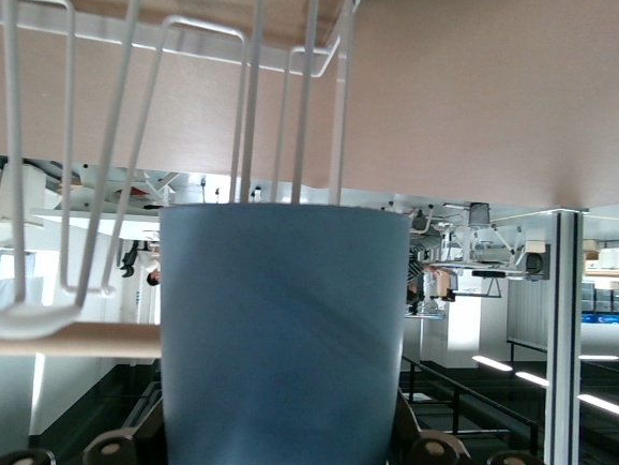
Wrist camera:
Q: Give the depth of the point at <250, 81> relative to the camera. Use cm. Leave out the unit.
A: 26.2
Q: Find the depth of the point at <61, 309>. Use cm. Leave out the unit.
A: 12.7
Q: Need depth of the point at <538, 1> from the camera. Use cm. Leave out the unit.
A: 19.7
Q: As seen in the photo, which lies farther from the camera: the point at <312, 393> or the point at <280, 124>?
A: point at <280, 124>
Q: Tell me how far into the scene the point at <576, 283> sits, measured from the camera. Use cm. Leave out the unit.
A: 75.8
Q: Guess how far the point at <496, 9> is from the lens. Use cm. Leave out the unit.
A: 20.4
